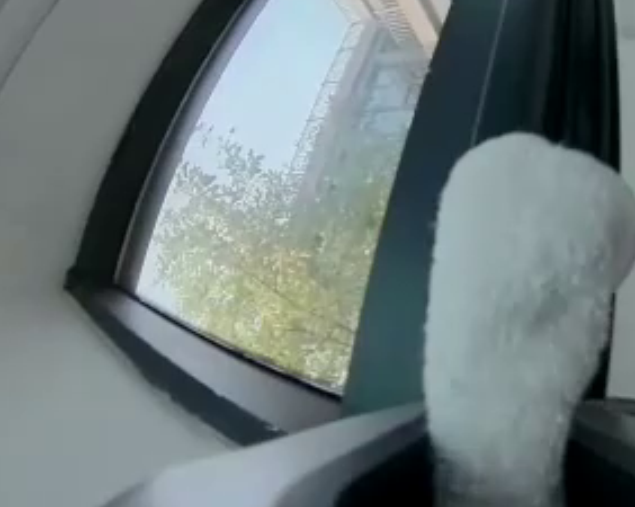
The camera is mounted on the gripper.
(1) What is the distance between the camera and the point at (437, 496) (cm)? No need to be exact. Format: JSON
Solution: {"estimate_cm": 8}
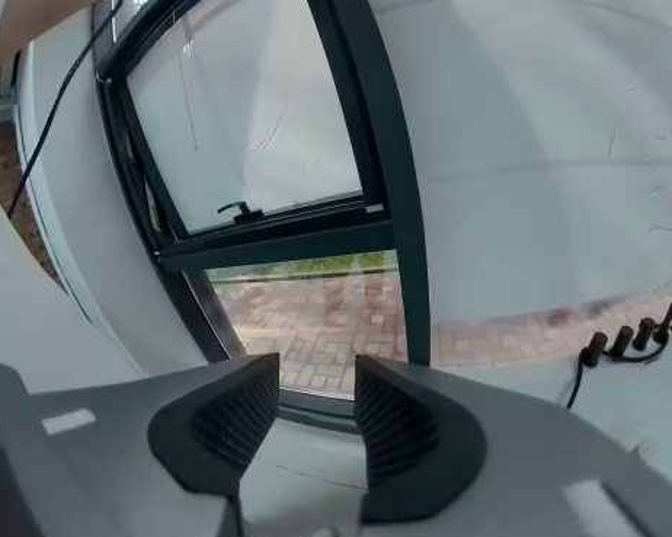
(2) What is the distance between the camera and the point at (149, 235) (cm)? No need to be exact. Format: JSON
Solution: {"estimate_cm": 60}
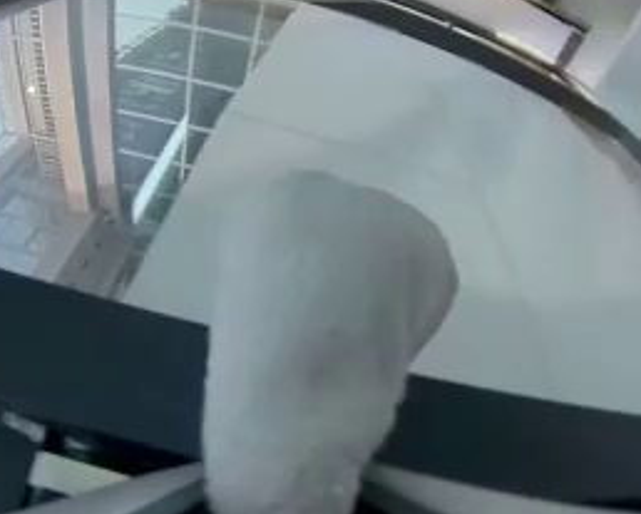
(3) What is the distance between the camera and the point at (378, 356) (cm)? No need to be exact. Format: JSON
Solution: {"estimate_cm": 9}
